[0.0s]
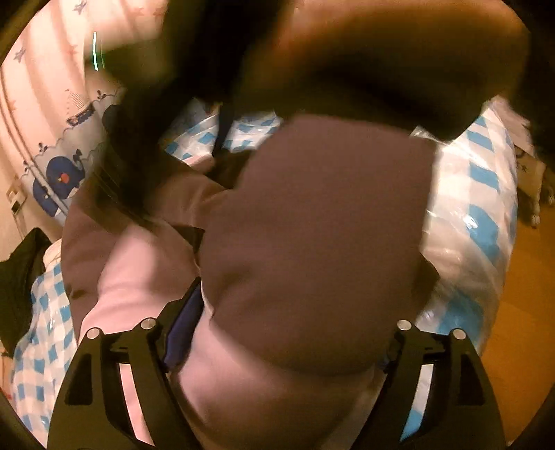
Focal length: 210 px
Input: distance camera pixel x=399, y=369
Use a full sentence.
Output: The camera is separated from pixel x=399, y=369 by 4.9 centimeters.
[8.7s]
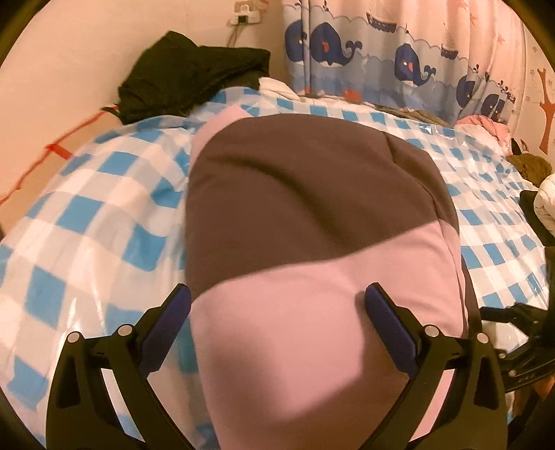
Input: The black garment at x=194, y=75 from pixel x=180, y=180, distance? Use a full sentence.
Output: The segment joining the black garment at x=194, y=75 and pixel x=180, y=180 has a length of 41.4 centimeters.
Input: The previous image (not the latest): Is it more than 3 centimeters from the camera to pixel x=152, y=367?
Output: yes
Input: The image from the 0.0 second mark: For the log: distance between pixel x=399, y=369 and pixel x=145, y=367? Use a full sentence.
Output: The vector from pixel x=399, y=369 to pixel x=145, y=367 has a length of 8.5 centimeters.
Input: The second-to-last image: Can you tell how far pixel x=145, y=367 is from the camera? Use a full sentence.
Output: The camera is separated from pixel x=145, y=367 by 5.0 centimeters.
